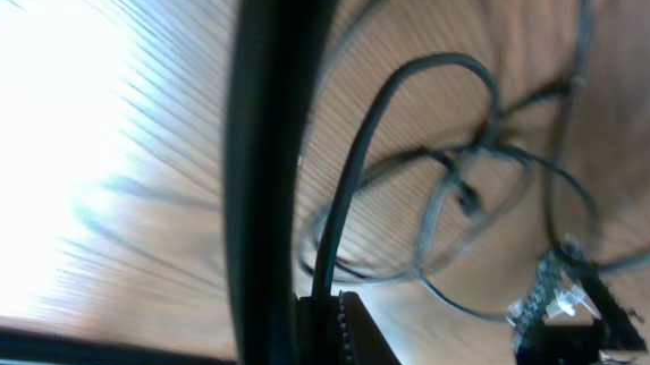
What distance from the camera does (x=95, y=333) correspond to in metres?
0.307

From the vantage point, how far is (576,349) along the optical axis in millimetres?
227

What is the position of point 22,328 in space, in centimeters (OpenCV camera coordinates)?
(-23.1, 11.1, 27.5)

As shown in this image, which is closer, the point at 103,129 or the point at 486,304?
the point at 103,129

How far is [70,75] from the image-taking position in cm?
15.5

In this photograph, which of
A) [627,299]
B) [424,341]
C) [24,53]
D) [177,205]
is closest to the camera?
[24,53]

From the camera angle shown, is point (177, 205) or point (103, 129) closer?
point (103, 129)

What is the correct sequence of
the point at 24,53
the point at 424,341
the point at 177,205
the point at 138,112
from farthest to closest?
the point at 424,341 → the point at 177,205 → the point at 138,112 → the point at 24,53

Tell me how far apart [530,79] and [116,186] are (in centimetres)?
24.9

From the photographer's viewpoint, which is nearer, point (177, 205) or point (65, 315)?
point (177, 205)

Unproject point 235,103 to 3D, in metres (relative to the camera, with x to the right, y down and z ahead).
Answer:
(-0.044, -0.039, 0.182)

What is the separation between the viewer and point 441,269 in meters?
0.378

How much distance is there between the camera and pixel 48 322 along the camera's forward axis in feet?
0.913

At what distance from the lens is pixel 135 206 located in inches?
8.54

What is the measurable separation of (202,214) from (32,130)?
0.099 m

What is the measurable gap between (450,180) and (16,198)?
0.889 feet

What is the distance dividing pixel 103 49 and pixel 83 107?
0.032 metres

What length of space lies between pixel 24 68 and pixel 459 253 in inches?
13.94

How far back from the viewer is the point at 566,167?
0.300 m

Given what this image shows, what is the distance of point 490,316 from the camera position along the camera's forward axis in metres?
0.534

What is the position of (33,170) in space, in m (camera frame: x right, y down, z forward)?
(-0.148, -0.006, 0.182)

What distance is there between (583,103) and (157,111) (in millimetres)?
268

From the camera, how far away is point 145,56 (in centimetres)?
15.7
